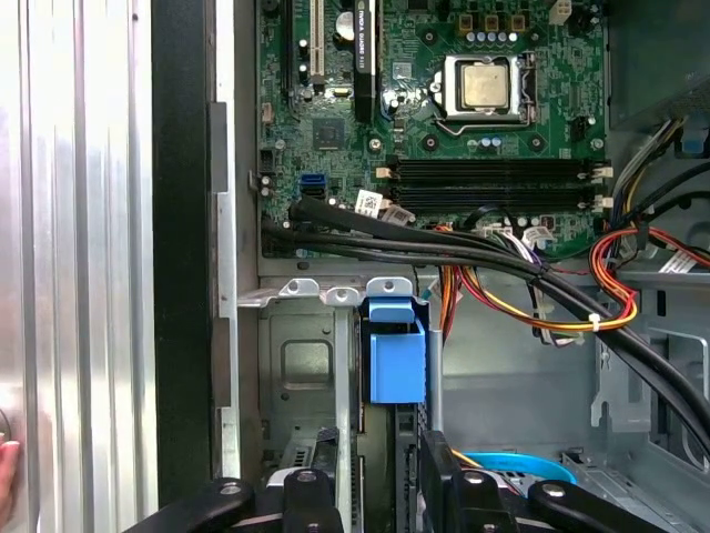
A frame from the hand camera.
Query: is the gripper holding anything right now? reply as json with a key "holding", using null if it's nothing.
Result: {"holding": null}
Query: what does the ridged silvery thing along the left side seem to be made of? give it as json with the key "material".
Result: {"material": "metal"}
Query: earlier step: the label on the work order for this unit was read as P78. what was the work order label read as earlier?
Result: the work order label was read as P78.
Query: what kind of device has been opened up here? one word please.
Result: computer
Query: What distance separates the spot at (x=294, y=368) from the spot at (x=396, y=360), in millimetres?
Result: about 170 millimeters
